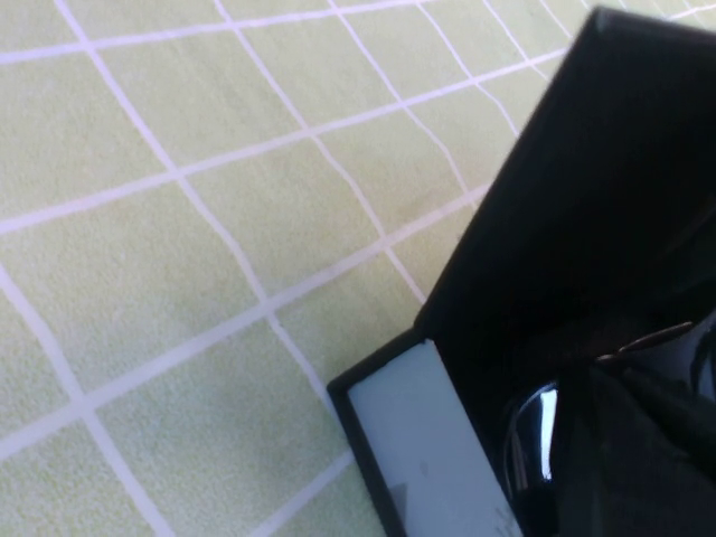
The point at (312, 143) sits 0.194 m from the camera.
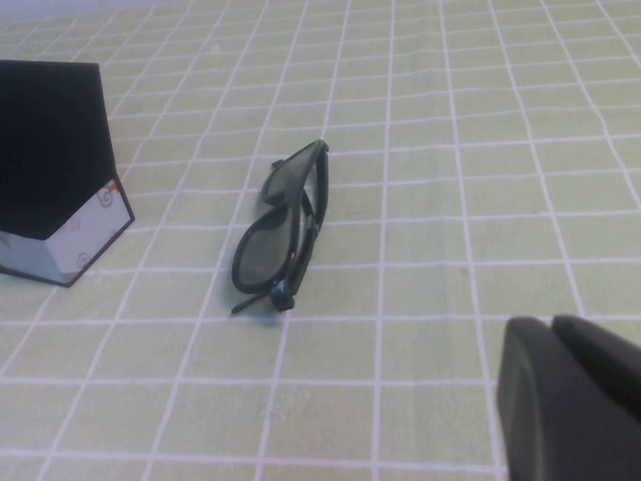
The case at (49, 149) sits 0.382 m from the camera.
